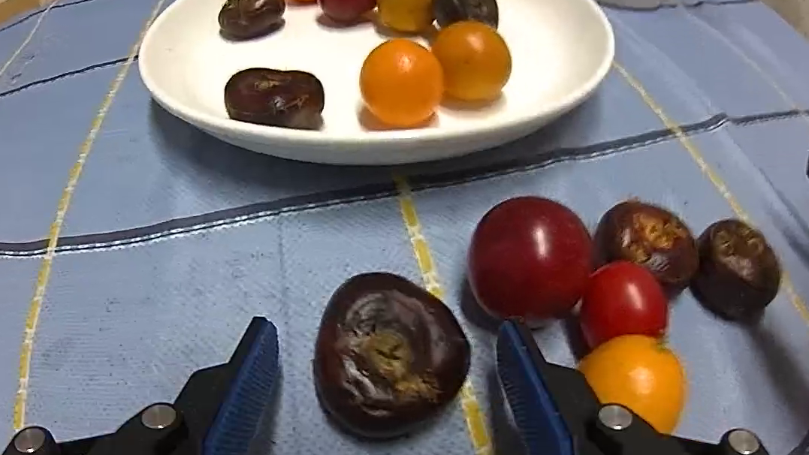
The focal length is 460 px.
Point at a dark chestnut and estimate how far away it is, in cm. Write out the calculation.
Location: (392, 356)
Opposite edges: (320, 324), (453, 400)
Size in the image = √((453 - 320)² + (400 - 324)²) = 153 px
True size ≈ 4.1 cm
Distance = focal length · true size / size in the image = 460 · 4.1 / 153 = 12.3 cm
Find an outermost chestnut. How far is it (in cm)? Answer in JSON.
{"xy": [735, 266], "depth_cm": 13.2}
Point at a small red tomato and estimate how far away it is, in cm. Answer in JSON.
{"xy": [622, 304], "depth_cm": 11.8}
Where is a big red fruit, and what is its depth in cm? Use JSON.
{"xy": [532, 255], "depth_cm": 12.1}
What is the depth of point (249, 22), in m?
0.25
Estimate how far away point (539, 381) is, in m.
0.09
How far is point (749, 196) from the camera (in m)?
0.18
